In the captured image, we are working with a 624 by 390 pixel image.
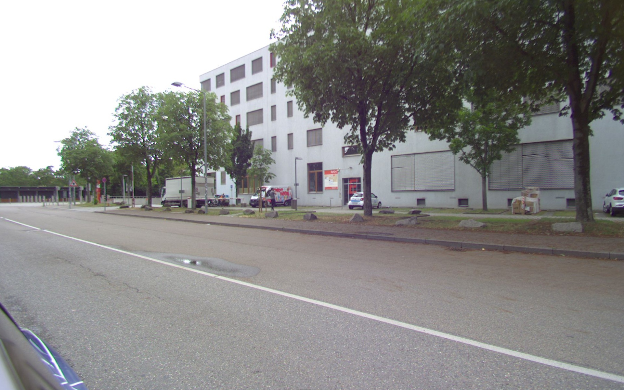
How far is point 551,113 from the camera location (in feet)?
76.8

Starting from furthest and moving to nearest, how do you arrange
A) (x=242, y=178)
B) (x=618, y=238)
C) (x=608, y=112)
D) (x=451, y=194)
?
1. (x=242, y=178)
2. (x=451, y=194)
3. (x=608, y=112)
4. (x=618, y=238)

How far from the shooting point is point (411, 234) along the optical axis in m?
10.7

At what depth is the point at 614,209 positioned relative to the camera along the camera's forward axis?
18.2 m

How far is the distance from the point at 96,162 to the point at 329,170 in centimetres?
2898

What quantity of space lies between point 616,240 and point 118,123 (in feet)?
116

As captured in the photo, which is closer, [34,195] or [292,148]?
[292,148]

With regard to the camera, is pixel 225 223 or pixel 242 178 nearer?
pixel 225 223

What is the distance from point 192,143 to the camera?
2464 centimetres

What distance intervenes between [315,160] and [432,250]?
2942 centimetres

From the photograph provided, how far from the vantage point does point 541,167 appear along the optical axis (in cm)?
2387

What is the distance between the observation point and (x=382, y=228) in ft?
41.5

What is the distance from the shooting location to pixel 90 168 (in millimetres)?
40112

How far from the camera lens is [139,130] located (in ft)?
96.4

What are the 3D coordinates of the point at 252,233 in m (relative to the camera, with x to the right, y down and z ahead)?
(-2.21, 1.54, 12.99)

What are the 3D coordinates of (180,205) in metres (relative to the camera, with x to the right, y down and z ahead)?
(-15.01, 1.33, 38.41)

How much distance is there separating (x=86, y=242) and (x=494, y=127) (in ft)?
75.8

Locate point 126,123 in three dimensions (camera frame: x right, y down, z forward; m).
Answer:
(-17.55, -6.64, 31.52)

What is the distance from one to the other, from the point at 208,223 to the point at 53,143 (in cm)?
3850

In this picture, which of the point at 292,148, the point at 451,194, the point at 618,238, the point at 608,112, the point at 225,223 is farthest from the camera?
the point at 292,148

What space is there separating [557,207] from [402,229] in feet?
59.7

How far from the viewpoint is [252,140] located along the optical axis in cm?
4456

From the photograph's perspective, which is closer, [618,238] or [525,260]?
[525,260]
